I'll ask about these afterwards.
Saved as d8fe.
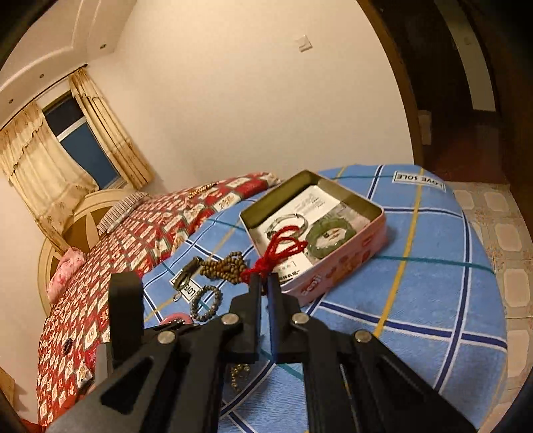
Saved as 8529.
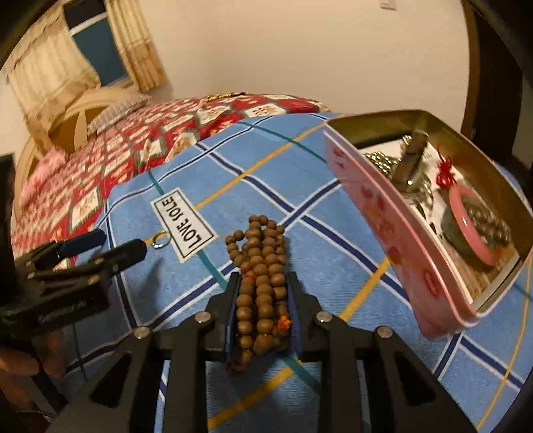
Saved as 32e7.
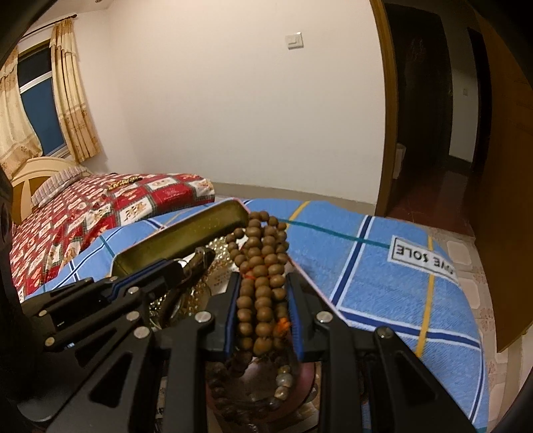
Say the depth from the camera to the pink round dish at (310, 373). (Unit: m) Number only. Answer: 0.10
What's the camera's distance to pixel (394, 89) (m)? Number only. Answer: 0.64
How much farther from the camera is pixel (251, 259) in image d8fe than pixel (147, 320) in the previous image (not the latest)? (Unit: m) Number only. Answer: 0.20
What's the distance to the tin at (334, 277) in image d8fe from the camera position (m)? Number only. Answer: 0.20
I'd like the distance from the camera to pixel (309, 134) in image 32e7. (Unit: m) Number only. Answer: 1.02
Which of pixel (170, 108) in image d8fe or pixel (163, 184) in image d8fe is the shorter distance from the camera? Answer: pixel (170, 108) in image d8fe
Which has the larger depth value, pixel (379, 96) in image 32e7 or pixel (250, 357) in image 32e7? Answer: pixel (379, 96) in image 32e7
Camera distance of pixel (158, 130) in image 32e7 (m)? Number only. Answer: 1.49
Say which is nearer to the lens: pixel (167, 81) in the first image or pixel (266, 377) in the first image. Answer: pixel (266, 377) in the first image
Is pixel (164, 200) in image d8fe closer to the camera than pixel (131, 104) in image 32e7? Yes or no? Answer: yes
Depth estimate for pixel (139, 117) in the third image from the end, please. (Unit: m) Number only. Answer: 1.83
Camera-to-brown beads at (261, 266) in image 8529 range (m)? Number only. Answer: 0.11
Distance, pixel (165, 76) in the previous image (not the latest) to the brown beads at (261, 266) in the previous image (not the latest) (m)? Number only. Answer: 2.32
